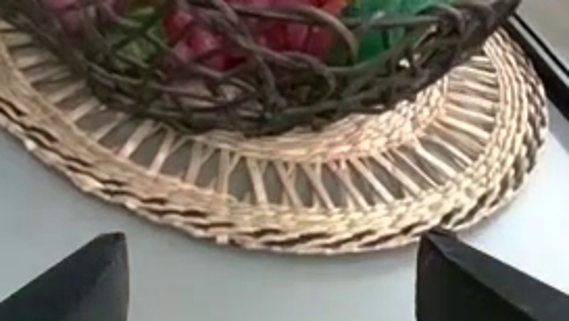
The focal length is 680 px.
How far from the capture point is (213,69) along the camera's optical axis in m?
0.27

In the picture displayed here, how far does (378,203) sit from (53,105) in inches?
6.58

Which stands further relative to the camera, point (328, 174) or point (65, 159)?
point (328, 174)

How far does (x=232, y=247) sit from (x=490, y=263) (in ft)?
0.70

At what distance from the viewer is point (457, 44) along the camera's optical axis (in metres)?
0.28

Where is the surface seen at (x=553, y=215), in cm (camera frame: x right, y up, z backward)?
(14.1, -2.9, -37.4)

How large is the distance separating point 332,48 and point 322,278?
10.2 cm

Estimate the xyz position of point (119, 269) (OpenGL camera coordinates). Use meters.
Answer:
(-0.024, -0.016, -0.095)

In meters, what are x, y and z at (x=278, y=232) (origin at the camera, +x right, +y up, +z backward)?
(-0.004, -0.032, -0.306)

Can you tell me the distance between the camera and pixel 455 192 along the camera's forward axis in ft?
1.18

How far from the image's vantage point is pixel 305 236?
12.18 inches

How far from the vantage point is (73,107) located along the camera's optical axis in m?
0.33

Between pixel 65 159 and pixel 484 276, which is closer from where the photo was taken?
pixel 484 276

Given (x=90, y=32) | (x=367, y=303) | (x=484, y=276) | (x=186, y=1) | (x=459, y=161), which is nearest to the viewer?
(x=484, y=276)

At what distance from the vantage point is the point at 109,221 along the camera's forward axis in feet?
0.96

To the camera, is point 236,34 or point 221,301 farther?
point 221,301

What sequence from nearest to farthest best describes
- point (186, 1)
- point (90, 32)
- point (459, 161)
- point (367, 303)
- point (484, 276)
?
point (484, 276) < point (186, 1) < point (90, 32) < point (367, 303) < point (459, 161)

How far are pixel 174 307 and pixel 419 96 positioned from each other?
214 mm

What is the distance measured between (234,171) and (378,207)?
0.07 meters

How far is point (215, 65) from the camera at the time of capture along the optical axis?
11.10 inches

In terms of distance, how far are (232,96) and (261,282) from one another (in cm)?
8.0

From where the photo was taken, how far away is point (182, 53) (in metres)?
0.27

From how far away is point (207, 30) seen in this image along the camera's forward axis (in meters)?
0.25
